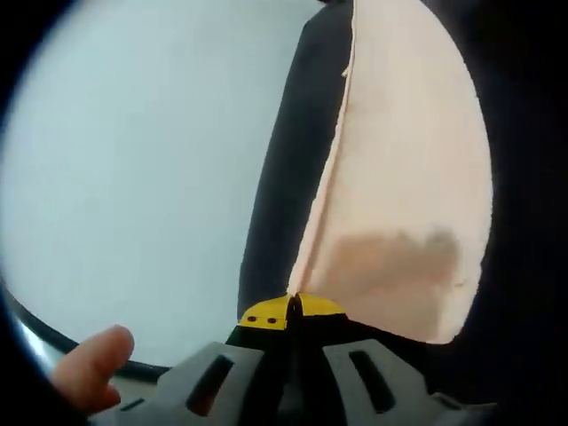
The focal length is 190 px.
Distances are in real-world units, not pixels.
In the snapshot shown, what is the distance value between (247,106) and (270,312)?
49.7 cm

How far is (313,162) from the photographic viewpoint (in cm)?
28.5

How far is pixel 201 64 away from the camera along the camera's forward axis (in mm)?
348

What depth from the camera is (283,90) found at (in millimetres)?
487

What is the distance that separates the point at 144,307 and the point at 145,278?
0.262ft

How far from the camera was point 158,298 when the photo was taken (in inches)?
13.01

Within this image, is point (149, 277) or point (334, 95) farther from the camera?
point (149, 277)

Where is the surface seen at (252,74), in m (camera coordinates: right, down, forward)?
(-0.104, -0.412, 0.429)

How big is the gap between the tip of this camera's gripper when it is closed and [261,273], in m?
0.249

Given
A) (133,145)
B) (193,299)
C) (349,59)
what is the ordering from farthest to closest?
(193,299) → (133,145) → (349,59)

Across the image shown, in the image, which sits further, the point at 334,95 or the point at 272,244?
the point at 272,244

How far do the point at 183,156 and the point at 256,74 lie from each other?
322 millimetres

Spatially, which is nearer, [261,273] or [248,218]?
[261,273]

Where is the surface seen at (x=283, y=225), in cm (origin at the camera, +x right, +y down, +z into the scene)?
(-0.8, 1.9, 32.5)

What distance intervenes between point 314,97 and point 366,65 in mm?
140

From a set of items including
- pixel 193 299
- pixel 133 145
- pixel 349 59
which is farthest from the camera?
pixel 193 299

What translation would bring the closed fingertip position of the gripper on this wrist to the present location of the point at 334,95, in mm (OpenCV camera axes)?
(82, -255, 143)

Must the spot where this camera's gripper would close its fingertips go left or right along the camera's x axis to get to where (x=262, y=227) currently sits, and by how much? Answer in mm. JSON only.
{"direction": "left", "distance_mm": 52}

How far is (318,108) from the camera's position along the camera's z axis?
0.991 ft

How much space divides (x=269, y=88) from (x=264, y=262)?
1.568ft

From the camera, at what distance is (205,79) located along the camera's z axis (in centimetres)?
36.3

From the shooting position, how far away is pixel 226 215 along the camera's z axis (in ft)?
1.402

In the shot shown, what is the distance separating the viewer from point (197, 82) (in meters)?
0.355

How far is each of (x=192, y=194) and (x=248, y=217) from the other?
0.494ft

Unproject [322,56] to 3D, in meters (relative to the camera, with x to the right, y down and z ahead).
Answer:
(0.083, -0.378, 0.323)

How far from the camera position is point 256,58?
427 millimetres

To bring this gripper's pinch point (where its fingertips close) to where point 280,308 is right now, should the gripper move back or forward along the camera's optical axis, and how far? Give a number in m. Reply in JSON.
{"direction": "back", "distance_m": 0.030}
